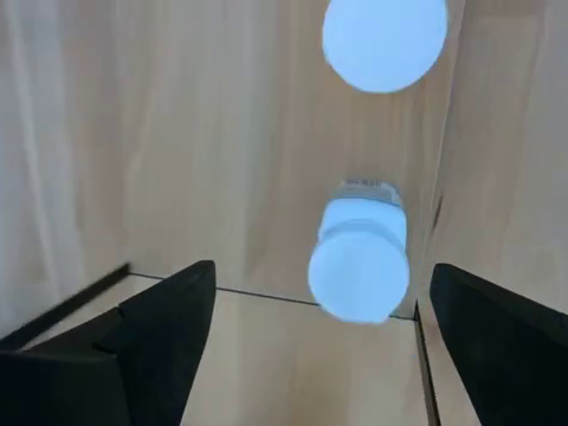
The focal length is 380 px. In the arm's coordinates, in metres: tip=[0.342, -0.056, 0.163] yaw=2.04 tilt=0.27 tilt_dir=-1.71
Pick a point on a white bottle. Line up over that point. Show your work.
White bottle: at (357, 271)
Spot straight below the gripper: (339, 246)
Error right in the image ≈ 0.007 m
Error up in the image ≈ -0.010 m
Image right, in the arm's axes = (cos(yaw), sin(yaw)) = (cos(2.04), sin(2.04)) = (-0.452, 0.892)
Image up, in the arm's axes = (-sin(yaw), cos(yaw)) = (-0.892, -0.452)
Move = error right × image right + error up × image up = 0.007 × (-0.452, 0.892) + (-0.010) × (-0.892, -0.452) = (0.006, 0.011) m
Goal = tip + move = (0.342, -0.056) + (0.006, 0.011) = (0.348, -0.045) m
Length of the move = √(0.006² + 0.011²) = 0.013 m
Lined up already (within 0.02 m)? 0.013 < 0.02, so yes
